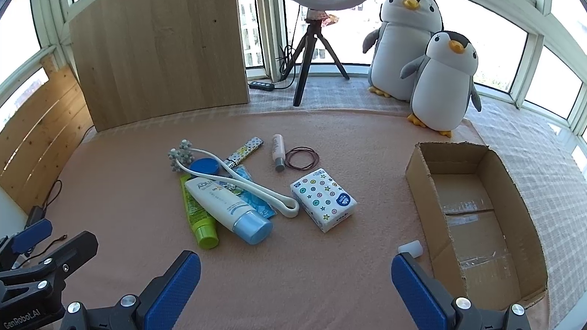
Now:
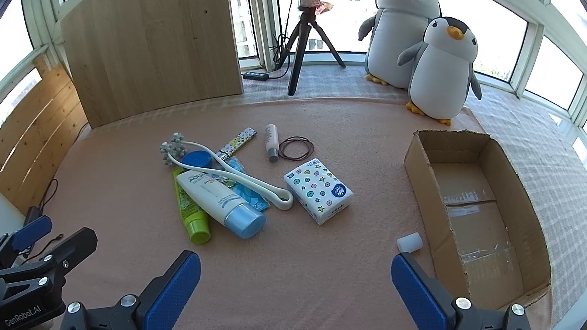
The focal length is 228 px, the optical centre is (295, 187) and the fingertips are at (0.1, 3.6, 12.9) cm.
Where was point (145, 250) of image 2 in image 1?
[151, 254]
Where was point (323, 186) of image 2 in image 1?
[328, 195]
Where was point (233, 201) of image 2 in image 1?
[242, 208]
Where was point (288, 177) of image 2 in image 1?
[294, 186]
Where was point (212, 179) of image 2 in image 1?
[220, 186]
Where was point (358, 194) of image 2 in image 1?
[361, 203]
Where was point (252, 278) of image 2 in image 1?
[259, 283]
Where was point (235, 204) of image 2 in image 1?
[243, 211]
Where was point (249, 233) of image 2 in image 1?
[256, 240]
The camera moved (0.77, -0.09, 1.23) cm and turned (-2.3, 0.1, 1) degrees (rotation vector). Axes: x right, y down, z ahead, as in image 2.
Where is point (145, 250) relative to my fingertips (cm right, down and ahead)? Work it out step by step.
Match in image 1: (151, 254)
Lens distortion: too large to triangulate
Depth by eye ~ 26.5 cm
Right of the camera ~ -21.4 cm
Down from the camera ~ 9.1 cm
Offset = (right, down, depth) - fingertips = (-21.4, 9.1, 26.5) - (0.1, 3.6, 12.9) = (-21.5, 5.5, 13.6) cm
Between the fingers? no
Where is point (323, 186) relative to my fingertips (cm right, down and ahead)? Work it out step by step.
Match in image 1: (328, 195)
Lens distortion: small
Corrected for the turn = (328, 195) rotated by (2.3, -0.1, -1) degrees = (328, 185)
Shift in x = 328 - 323 = 5 px, too small to triangulate
Depth by eye ~ 27.4 cm
Right of the camera = (x - centre x) * depth / focal length = (323 - 295) * 27.4 / 228 = 3.4 cm
Down from the camera = (y - centre y) * depth / focal length = (186 - 187) * 27.4 / 228 = -0.1 cm
Offset = (right, down, depth) - fingertips = (3.4, -0.1, 27.4) - (0.1, 3.6, 12.9) = (3.3, -3.7, 14.5) cm
Between the fingers? no
